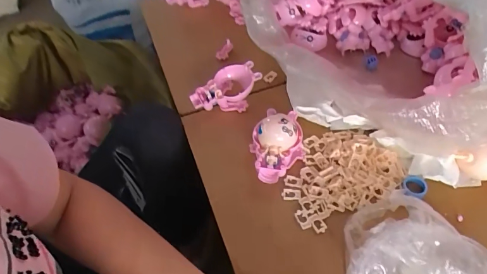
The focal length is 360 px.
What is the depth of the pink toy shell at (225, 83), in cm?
52.3
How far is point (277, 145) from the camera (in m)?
0.411
